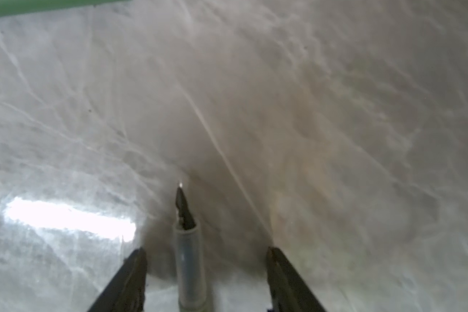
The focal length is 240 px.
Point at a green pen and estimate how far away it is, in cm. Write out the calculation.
Location: (193, 302)
Endpoints: (175, 265), (203, 261)
Size in the image = √((203 - 175)² + (265 - 261)²) = 28 px
True size ≈ 1.0 cm
Depth = focal length · true size / size in the image = 240 · 1.0 / 28 = 8.6 cm
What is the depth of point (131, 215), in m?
0.095
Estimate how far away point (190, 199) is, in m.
0.094
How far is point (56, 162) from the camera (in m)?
0.091
